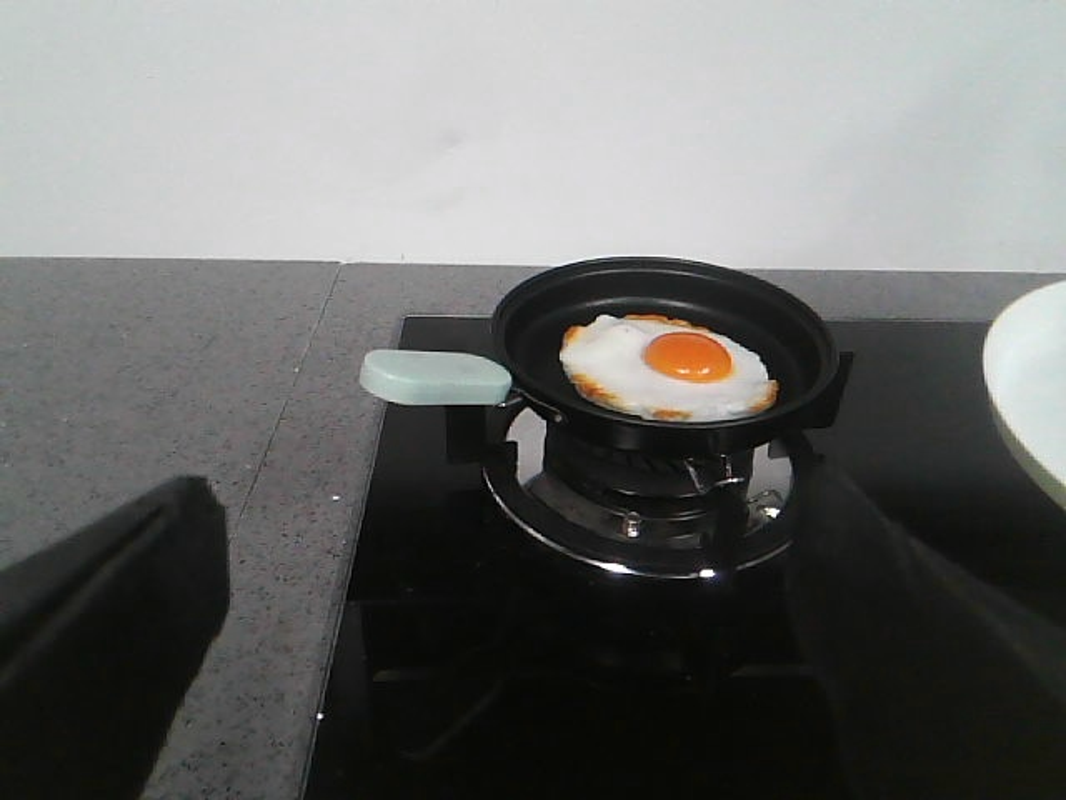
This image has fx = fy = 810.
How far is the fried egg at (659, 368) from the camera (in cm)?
39.7
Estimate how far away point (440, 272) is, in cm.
66.4
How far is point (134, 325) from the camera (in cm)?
57.0
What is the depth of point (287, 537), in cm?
39.6
